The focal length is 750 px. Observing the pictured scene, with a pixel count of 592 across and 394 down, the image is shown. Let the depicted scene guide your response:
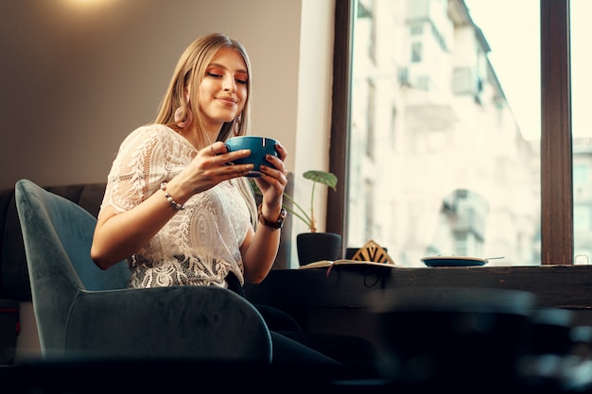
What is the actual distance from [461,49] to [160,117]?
1450 mm

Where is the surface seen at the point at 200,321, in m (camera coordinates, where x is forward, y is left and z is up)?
(1.18, 0.15, -0.20)

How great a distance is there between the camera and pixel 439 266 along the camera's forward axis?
6.86 ft

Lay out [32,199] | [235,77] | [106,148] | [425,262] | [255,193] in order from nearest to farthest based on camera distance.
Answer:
[32,199] < [235,77] < [425,262] < [255,193] < [106,148]

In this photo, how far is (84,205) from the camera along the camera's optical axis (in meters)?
2.84

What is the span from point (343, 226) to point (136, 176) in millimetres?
1459

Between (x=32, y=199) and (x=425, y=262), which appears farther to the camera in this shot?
(x=425, y=262)

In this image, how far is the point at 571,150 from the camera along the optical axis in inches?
99.7

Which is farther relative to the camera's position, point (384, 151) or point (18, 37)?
point (18, 37)

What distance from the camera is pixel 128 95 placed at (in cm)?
310

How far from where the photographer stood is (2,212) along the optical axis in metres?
3.00

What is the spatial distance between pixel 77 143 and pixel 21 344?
33.8 inches

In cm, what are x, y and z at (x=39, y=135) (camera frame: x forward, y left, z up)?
(331, 113, 27)

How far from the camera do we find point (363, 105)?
293cm

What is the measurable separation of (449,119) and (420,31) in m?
0.38

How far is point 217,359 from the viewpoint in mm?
439

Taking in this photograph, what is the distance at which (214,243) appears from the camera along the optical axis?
5.06 ft

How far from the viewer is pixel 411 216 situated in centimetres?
277

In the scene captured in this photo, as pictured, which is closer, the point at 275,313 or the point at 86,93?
the point at 275,313

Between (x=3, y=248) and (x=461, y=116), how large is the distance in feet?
6.01

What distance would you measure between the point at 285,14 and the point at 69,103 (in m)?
1.08

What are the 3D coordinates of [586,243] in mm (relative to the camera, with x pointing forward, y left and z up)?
(2479, -958, -153)

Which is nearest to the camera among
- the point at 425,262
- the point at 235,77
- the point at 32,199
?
the point at 32,199
